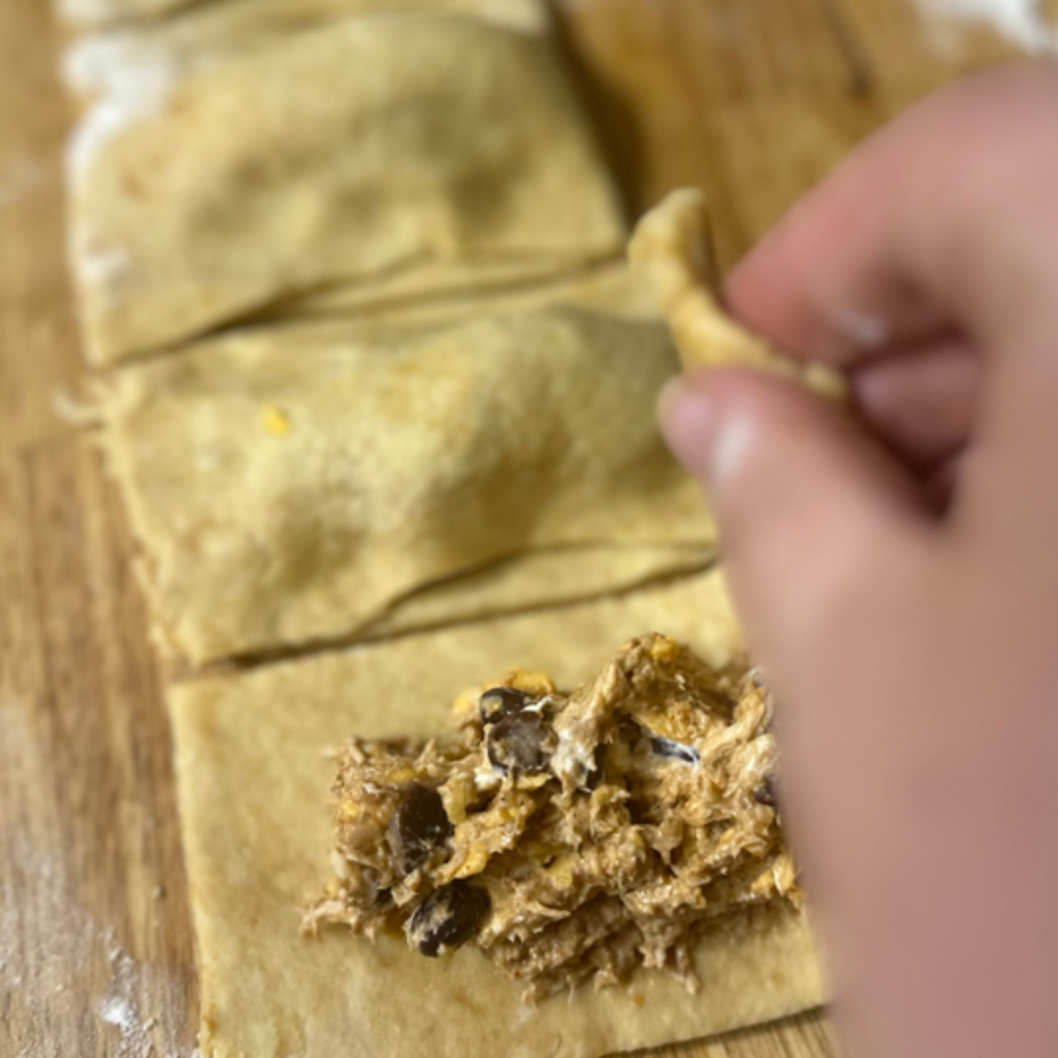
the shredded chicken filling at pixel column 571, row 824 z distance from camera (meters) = 0.31
